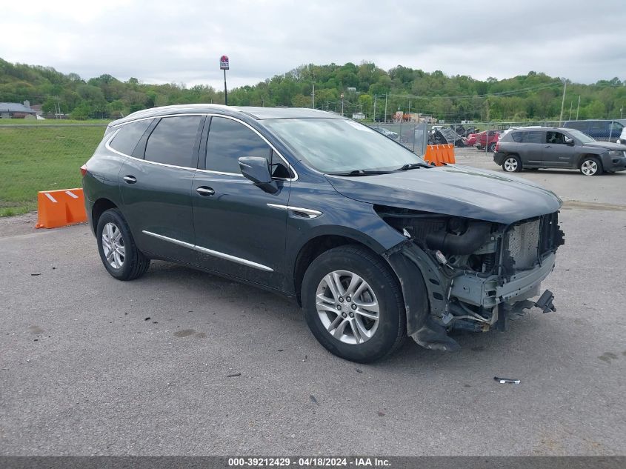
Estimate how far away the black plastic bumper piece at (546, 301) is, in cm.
407.0
